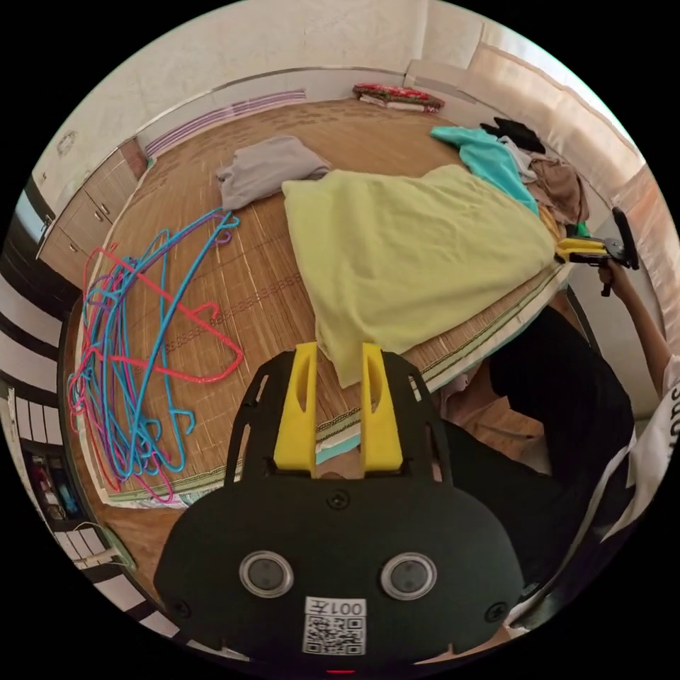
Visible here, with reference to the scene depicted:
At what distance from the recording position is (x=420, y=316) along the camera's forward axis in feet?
0.684

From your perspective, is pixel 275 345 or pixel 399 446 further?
pixel 275 345

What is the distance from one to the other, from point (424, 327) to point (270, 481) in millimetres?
206

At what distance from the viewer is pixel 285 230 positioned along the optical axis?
0.281 m

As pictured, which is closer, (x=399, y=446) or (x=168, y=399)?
(x=399, y=446)

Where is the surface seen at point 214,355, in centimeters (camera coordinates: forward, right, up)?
(22.2, -16.3, -1.2)

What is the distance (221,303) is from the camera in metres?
0.243

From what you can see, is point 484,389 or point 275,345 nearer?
point 275,345

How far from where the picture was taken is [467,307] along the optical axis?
0.726ft

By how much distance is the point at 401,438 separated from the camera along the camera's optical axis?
2.71 inches

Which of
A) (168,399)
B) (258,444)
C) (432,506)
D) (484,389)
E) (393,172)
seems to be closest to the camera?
(432,506)

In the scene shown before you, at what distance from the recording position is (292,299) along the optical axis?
243 mm

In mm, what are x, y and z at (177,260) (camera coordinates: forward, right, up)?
(272, -308, 157)

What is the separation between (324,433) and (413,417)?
0.474 feet

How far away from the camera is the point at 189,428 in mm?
190

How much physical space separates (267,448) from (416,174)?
1.898 ft

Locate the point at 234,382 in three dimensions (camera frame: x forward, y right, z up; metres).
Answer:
(0.213, -0.129, -0.043)

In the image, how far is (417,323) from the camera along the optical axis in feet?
0.686

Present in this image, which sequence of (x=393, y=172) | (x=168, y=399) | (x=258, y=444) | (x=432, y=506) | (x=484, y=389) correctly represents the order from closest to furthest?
(x=432, y=506)
(x=258, y=444)
(x=168, y=399)
(x=393, y=172)
(x=484, y=389)

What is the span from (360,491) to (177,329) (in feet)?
1.033

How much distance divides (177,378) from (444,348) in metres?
0.346

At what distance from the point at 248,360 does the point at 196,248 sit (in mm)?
253

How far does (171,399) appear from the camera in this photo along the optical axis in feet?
0.656
